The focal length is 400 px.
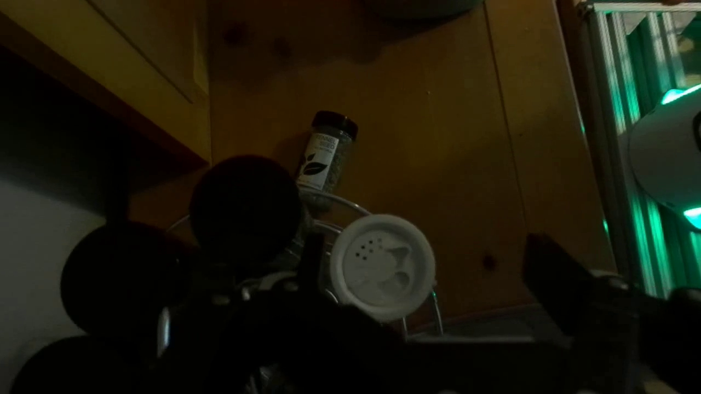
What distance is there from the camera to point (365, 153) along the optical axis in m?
0.412

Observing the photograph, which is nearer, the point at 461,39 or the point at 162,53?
the point at 162,53

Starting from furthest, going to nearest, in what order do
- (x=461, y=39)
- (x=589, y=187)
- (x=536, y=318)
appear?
(x=461, y=39)
(x=589, y=187)
(x=536, y=318)

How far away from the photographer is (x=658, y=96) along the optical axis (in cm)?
54.9

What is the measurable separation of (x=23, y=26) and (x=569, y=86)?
1.506ft

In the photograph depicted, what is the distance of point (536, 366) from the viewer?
0.289 feet

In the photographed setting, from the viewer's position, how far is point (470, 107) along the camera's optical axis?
425mm

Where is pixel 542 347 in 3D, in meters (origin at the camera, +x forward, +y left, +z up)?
(0.094, -0.044, -0.035)

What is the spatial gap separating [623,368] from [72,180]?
0.419m

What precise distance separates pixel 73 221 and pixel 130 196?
0.053m

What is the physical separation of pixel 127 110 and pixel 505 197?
34.0 cm

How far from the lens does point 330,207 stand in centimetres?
38.8

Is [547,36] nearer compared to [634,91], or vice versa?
[547,36]

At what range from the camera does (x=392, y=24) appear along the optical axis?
0.443 meters

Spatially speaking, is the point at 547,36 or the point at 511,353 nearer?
the point at 511,353

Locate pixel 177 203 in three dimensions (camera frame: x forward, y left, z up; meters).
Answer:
(0.396, 0.174, -0.004)

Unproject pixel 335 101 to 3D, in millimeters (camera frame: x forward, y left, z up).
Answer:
(424, 19, 104)

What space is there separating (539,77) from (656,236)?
261mm

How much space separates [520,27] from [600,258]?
0.852 ft

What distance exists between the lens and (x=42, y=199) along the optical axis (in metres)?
0.325

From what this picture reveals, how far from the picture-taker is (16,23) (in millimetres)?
185

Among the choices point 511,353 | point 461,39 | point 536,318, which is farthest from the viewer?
point 461,39

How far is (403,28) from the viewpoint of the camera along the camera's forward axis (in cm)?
44.3
